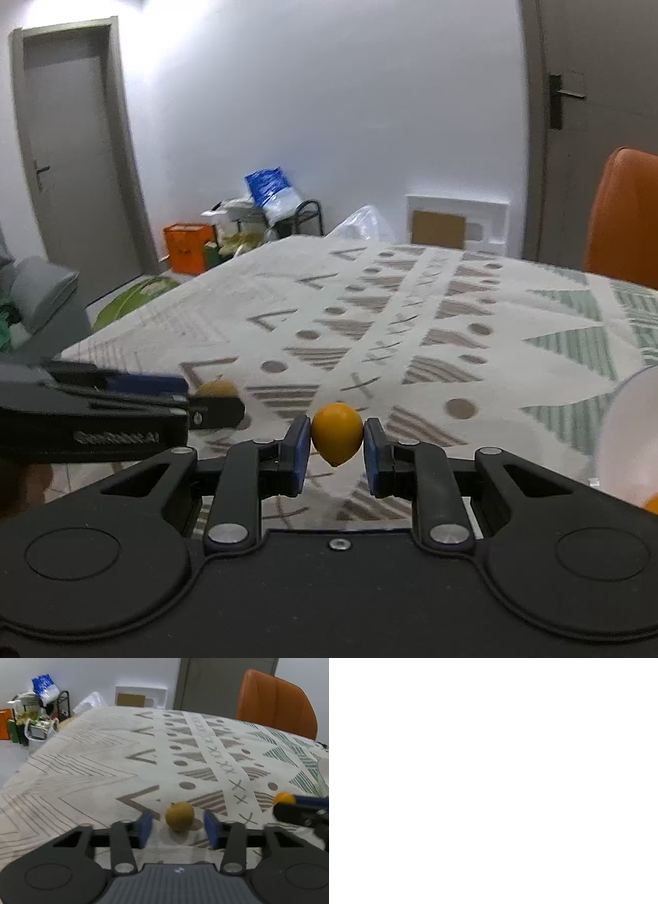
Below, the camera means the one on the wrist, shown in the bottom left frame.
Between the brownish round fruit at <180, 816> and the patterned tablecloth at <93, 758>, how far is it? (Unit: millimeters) approx. 145 millimeters
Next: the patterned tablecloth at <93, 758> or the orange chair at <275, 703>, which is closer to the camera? the patterned tablecloth
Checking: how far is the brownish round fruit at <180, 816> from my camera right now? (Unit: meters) approx. 0.155 meters
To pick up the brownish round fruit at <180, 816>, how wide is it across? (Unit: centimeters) approx. 2.5 centimeters
